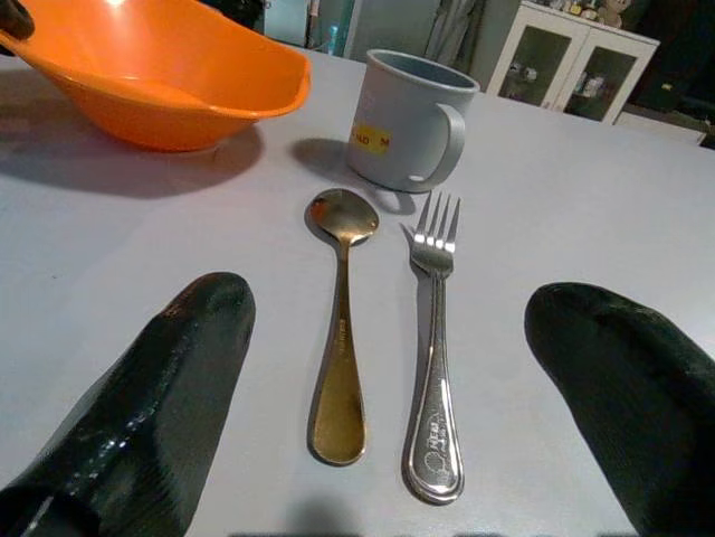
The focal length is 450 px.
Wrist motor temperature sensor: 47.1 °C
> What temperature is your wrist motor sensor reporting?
47.1 °C
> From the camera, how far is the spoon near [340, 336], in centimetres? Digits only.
18.5
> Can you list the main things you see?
I see an orange bowl-like container, a grey mug, a gold-coloured spoon and a silver fork on a white surface, with a white cabinet in the background.
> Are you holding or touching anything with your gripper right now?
No, my gripper fingers are open and nothing is between their tips.
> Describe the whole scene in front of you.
My two dark gripper fingers reach over a white surface where several pieces of tableware are set out, including cutlery lying side by side. Further back stand a drinking vessel and a bright orange container. Behind the surface is a room with a white cabinet that has glass-panelled doors.
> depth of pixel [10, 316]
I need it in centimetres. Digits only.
15.3
